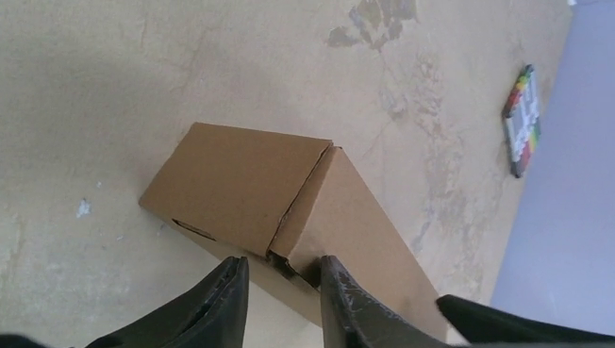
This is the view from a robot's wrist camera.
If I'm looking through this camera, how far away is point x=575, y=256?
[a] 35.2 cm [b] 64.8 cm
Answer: [b] 64.8 cm
